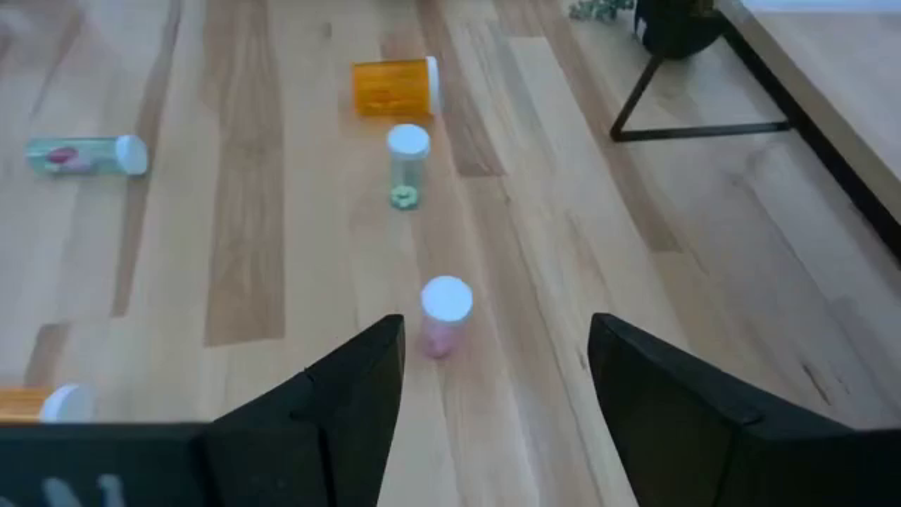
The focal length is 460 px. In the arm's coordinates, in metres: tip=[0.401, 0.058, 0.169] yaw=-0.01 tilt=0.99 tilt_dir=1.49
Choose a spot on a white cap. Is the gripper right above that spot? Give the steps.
White cap: at (445, 296)
Where the gripper would land: (443, 473)
Error right in the picture ≈ -0.005 m
Error up in the picture ≈ 0.073 m
Picture right, in the arm's axes = (cos(yaw), sin(yaw)) = (cos(-0.01), sin(-0.01)) = (1.000, -0.010)
Picture up, in the arm's axes = (-sin(yaw), cos(yaw)) = (0.010, 1.000)
Move = error right · picture right + error up · picture up = -0.005 · (1.000, -0.010) + 0.073 · (0.010, 1.000) = (-0.004, 0.073) m
New position = tip + move = (0.401, 0.058) + (-0.004, 0.073) = (0.397, 0.131) m
Length of the move = √((-0.004)² + 0.073²) = 0.073 m
Lined up (within 0.02 m)? 0.073 ≥ 0.02, so no
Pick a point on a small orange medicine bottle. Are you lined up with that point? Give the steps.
Small orange medicine bottle: at (396, 85)
Where the gripper would land: (443, 473)
Error right in the picture ≈ -0.046 m
Error up in the picture ≈ 0.273 m
Picture right, in the arm's axes = (cos(yaw), sin(yaw)) = (cos(-0.01), sin(-0.01)) = (1.000, -0.010)
Picture up, in the arm's axes = (-sin(yaw), cos(yaw)) = (0.010, 1.000)
Move = error right · picture right + error up · picture up = -0.046 · (1.000, -0.010) + 0.273 · (0.010, 1.000) = (-0.043, 0.273) m
New position = tip + move = (0.401, 0.058) + (-0.043, 0.273) = (0.358, 0.331) m
Length of the move = √((-0.043)² + 0.273²) = 0.276 m
Lined up (within 0.02 m)? 0.276 ≥ 0.02, so no
